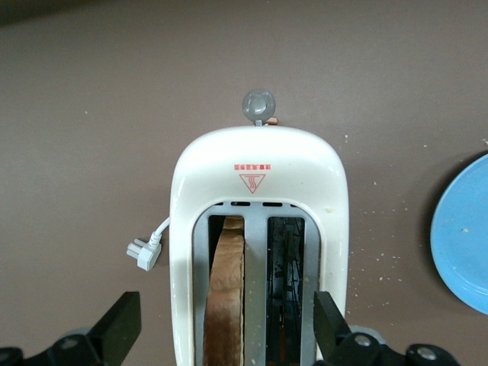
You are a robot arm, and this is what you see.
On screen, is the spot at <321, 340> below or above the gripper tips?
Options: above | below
below

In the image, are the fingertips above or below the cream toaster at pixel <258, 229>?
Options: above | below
below

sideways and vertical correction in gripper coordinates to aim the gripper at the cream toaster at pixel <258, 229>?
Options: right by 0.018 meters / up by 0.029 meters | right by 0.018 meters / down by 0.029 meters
right by 0.018 meters / up by 0.029 meters

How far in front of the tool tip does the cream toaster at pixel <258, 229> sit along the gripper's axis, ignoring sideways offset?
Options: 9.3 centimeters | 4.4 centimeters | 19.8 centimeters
4.4 centimeters

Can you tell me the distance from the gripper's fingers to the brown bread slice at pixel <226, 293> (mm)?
8 millimeters

